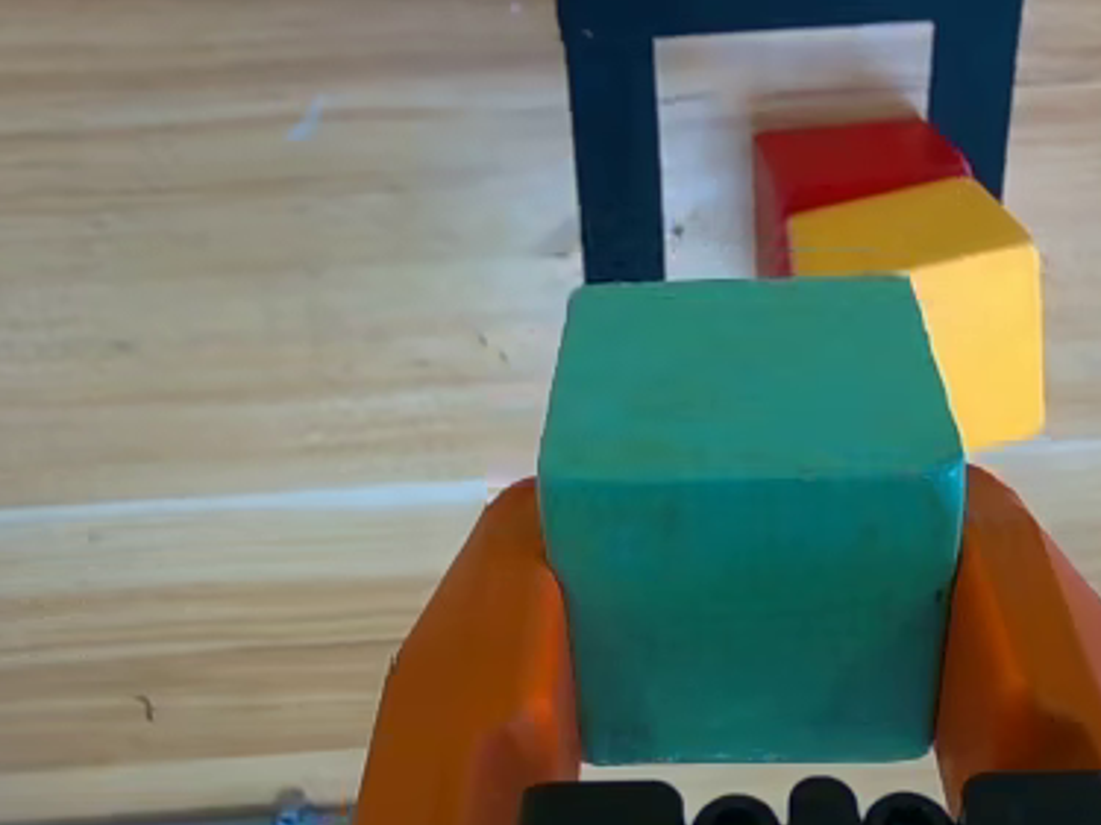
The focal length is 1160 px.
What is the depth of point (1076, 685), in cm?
9.8
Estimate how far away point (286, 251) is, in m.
0.273
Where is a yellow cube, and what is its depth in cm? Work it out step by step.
Position in the image: (952, 236)
Opposite edges: (860, 200), (1041, 384)
Size in the image = sqrt((1041 - 860)**2 + (384 - 200)**2) = 258 px
Real size ~ 4.8 cm
Depth = focal length * real size / size in the image = 1160 * 4.8 / 258 = 21.6 cm
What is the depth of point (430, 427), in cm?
29.8
